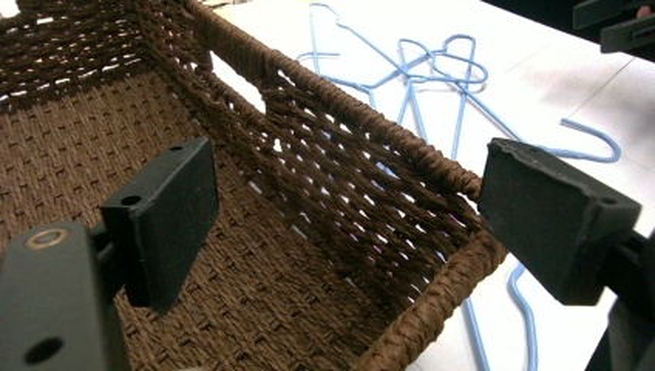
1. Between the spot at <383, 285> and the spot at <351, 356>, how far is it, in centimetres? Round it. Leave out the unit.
4
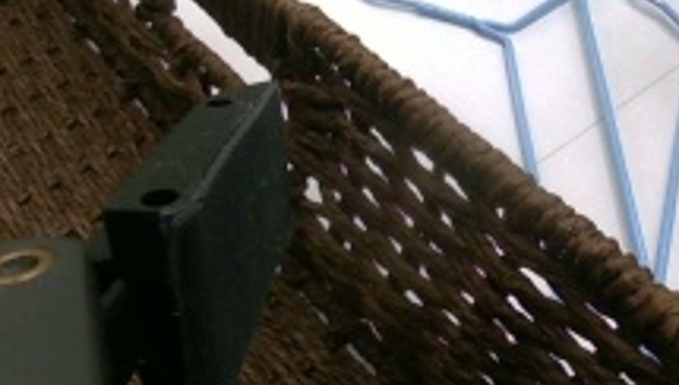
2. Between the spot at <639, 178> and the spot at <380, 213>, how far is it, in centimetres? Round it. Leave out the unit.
16
